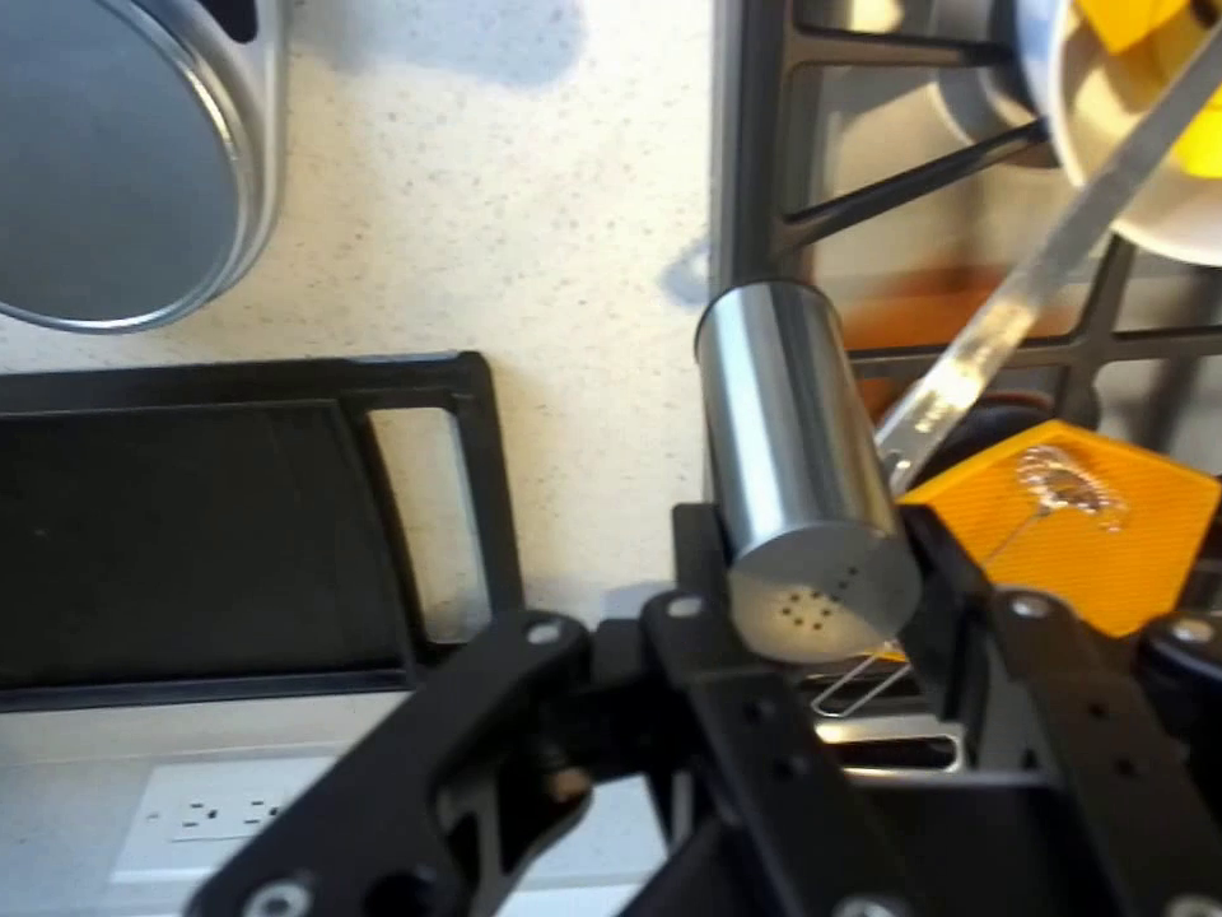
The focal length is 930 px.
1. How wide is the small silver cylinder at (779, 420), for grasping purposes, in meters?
0.028
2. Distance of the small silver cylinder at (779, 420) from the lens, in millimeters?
162
